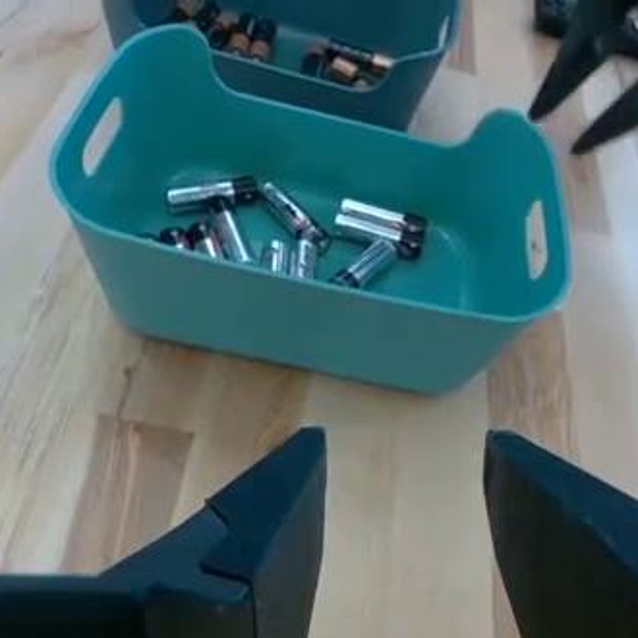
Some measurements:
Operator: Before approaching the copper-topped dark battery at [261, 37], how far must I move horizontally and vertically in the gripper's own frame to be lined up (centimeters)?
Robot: 7.2 centimeters to the left / 11.5 centimeters up
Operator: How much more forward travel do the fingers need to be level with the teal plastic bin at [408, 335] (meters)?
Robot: 0.139 meters
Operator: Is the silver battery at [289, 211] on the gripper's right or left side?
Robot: left
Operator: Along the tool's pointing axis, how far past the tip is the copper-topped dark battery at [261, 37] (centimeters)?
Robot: 37.6 centimeters
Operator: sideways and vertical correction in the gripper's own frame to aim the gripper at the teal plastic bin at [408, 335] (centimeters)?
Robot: 1.2 centimeters to the right / 2.1 centimeters down
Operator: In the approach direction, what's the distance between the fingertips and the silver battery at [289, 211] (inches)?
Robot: 9.5 inches
